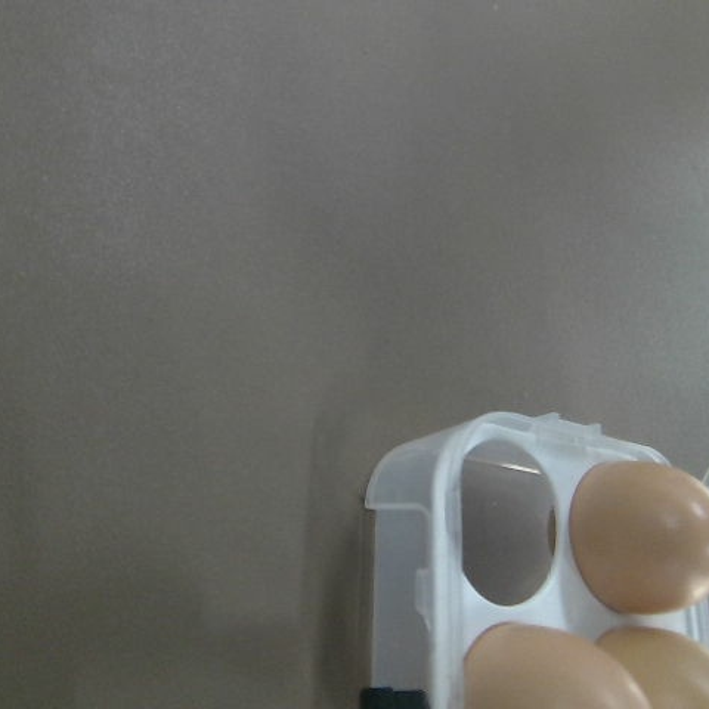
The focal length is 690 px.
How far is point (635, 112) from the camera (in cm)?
35.7
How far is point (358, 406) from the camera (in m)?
0.201
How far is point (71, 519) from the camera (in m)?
0.146
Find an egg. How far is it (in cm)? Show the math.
Position in the image: (649, 531)
Opposite edges: (651, 463), (651, 613)
Apparent size = 613 − 463 = 150 px
True size ≈ 4.1 cm
Depth = focal length × true size / apparent size = 690 × 4.1 / 150 = 18.9 cm
